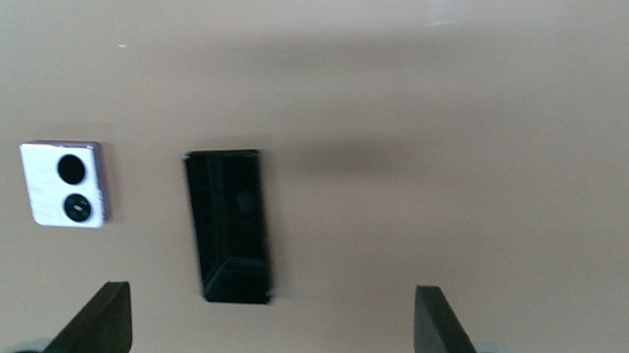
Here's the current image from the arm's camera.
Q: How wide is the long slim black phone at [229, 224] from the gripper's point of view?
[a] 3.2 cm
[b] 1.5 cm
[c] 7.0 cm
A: c
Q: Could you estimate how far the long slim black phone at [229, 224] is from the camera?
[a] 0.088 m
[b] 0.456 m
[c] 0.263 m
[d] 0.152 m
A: b
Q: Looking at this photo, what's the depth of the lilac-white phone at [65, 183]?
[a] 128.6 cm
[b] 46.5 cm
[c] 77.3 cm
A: b
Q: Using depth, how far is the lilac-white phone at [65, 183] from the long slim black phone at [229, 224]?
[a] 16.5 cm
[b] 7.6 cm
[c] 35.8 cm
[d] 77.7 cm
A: a
